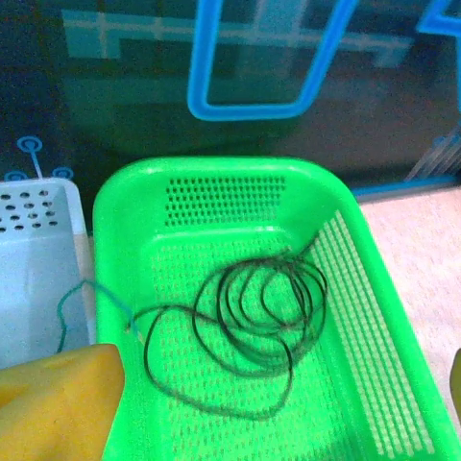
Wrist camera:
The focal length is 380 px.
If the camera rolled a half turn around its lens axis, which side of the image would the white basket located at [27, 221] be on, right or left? right
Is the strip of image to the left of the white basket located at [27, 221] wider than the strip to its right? no
